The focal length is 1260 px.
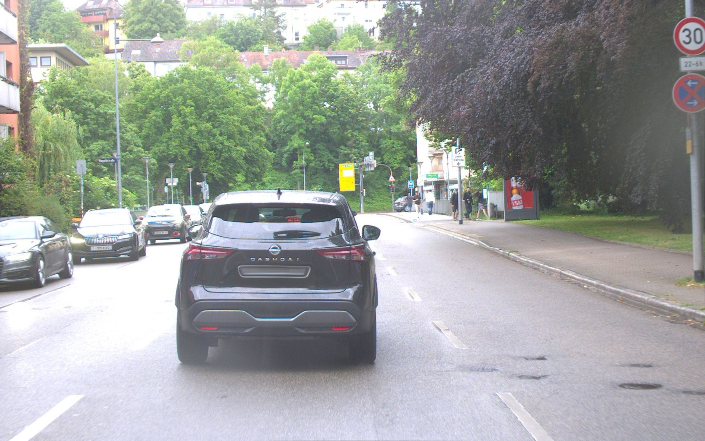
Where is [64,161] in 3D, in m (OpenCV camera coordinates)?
(-15.22, -2.89, 67.07)

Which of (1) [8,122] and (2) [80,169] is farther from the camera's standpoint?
(2) [80,169]

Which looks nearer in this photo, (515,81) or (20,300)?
(20,300)

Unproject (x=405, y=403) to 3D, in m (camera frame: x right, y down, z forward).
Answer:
(0.41, 1.40, 9.47)

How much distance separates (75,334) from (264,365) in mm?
4438

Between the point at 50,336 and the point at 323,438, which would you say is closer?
the point at 323,438

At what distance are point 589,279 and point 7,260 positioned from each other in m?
11.1

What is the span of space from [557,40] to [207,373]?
25.4 metres

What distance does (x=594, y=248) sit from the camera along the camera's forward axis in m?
32.0

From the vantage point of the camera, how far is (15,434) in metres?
8.35

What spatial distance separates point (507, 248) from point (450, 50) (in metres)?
7.71

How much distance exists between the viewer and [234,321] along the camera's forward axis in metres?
10.5

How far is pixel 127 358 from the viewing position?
1220 centimetres

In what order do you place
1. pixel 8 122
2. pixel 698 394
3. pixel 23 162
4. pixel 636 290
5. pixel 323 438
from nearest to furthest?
pixel 323 438, pixel 698 394, pixel 636 290, pixel 23 162, pixel 8 122

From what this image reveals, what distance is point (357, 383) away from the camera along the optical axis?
34.7 ft

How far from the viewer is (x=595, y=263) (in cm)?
2649

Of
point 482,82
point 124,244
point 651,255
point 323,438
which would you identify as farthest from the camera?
point 482,82

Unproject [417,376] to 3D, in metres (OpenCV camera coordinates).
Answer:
(0.58, 1.38, 10.87)

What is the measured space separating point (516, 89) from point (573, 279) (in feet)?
40.0

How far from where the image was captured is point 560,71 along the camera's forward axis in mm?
31688

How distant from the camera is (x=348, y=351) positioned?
11.0m

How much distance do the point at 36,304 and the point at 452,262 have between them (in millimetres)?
11828

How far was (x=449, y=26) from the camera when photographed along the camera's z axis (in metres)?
39.6
